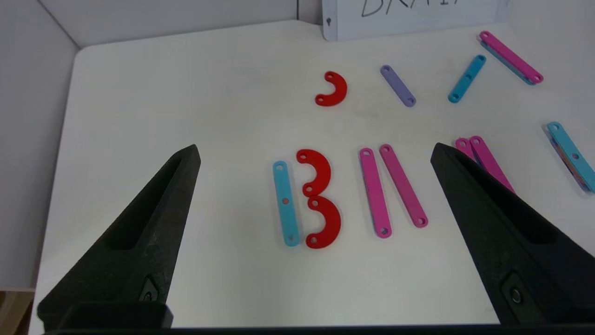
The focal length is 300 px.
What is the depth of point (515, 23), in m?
0.56
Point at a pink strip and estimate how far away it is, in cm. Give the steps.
Location: (387, 152)
Edges: (384, 145), (423, 227)
Apparent size = √((423 − 384)² + (227 − 145)²) = 91 px
Actual size ≈ 12.8 cm
Distance from the camera = focal length × actual size / apparent size = 300 × 12.8 / 91 = 42.2 cm
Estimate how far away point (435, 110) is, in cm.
47.3
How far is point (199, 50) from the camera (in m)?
0.54
